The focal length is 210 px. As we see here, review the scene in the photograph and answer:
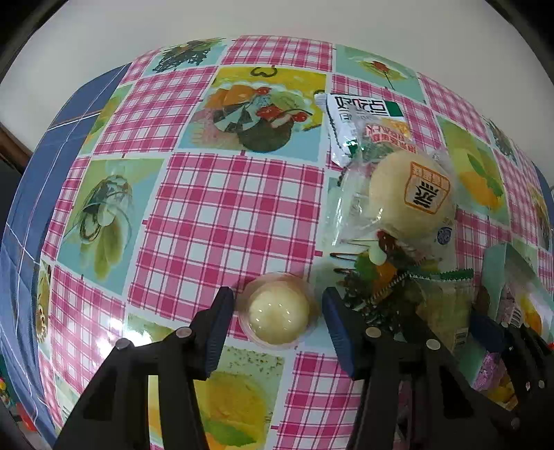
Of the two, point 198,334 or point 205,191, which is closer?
point 198,334

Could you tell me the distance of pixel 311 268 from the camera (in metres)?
0.130

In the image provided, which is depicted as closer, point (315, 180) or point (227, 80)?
point (315, 180)

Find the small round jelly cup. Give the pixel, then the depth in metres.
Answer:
(278, 313), 0.091 metres

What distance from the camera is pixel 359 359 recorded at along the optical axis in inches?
2.54

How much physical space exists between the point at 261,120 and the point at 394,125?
0.105 m

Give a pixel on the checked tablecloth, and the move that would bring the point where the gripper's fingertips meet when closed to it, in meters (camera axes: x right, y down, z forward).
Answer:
(225, 215), offset (-0.033, -0.050, 0.009)

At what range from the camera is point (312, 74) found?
6.61 inches

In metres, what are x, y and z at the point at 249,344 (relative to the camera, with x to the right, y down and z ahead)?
(-0.016, 0.065, 0.118)

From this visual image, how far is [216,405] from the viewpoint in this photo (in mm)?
106

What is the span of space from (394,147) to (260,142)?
98mm

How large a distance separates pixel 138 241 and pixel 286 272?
0.111m

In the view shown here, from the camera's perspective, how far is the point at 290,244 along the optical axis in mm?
134

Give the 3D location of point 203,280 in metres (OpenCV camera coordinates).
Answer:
(-0.046, 0.027, 0.129)

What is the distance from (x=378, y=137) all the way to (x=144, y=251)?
0.168m

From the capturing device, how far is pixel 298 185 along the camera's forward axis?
0.144m

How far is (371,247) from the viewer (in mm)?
133

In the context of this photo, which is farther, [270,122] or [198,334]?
[270,122]

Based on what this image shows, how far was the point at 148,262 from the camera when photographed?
0.131 m
